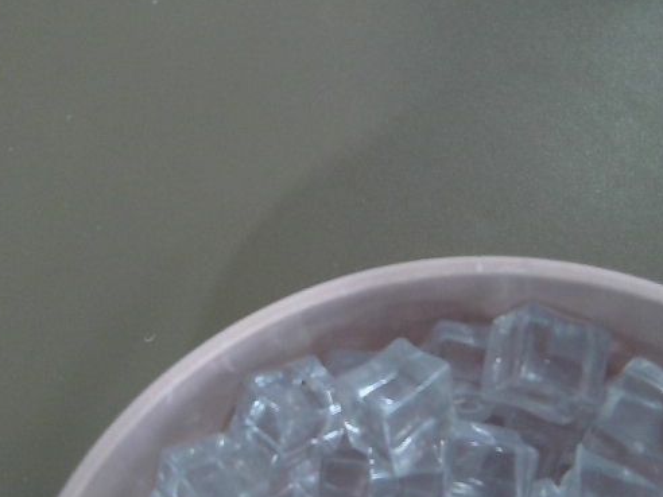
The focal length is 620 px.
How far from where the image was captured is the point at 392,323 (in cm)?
17.8

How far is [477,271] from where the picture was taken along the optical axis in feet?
0.593

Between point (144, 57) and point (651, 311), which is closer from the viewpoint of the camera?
point (651, 311)

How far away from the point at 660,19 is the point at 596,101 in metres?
0.037

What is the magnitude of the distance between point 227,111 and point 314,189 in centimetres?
4.3

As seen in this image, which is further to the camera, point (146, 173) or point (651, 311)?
point (146, 173)

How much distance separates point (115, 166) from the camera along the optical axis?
0.759 ft

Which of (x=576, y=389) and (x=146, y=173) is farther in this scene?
(x=146, y=173)

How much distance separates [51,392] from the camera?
22.6cm

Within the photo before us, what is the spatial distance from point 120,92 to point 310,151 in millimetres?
74

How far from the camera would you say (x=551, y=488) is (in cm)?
15.2

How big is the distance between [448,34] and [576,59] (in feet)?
0.150

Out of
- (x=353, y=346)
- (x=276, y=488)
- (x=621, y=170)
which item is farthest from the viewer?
(x=621, y=170)

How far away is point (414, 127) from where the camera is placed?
22.3 centimetres

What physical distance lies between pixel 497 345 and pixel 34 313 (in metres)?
0.166

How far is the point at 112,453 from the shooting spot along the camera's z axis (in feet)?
0.533

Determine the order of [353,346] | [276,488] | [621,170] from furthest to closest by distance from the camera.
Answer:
[621,170]
[353,346]
[276,488]

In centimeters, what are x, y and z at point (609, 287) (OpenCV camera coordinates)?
(8.6, 1.2, 19.0)

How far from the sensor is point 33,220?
0.762 feet

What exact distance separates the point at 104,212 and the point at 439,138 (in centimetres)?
12.4

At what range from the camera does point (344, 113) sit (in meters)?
0.225

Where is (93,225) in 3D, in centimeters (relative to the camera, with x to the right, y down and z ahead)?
(-8.7, -0.8, 23.0)

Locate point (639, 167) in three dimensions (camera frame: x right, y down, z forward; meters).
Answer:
(0.107, -0.028, 0.214)
